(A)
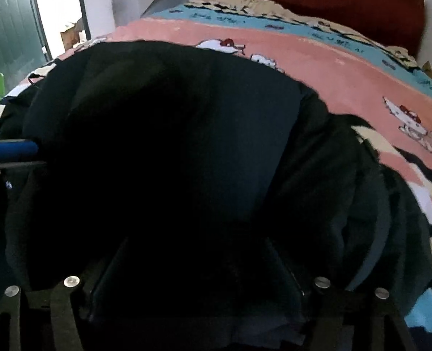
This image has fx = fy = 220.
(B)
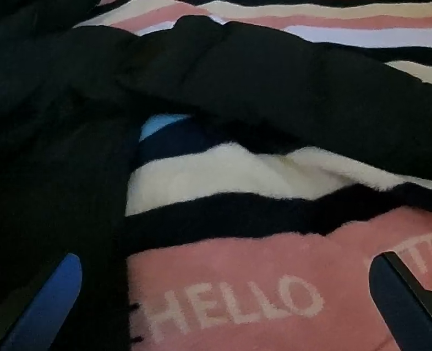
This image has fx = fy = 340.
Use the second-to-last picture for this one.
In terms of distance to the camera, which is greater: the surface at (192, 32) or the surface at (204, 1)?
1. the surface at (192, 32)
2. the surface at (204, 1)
2
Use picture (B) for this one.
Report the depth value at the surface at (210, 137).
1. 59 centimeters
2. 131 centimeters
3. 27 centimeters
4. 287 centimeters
3
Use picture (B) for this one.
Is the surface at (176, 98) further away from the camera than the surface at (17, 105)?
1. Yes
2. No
2
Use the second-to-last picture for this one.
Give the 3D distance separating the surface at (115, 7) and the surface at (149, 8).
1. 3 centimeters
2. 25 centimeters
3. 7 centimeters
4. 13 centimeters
2
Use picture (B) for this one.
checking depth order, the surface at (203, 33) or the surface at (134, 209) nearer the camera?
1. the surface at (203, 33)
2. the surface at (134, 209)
2
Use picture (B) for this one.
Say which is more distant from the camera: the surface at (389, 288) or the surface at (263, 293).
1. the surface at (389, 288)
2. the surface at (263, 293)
2
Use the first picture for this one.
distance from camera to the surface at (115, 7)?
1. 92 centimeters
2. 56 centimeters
1
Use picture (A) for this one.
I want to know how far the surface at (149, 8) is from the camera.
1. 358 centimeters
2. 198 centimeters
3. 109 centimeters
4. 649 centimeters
3
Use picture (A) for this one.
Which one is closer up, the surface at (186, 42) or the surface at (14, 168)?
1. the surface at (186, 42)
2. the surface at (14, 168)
2
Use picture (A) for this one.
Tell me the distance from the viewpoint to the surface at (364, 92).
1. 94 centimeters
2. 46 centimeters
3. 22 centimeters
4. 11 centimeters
2
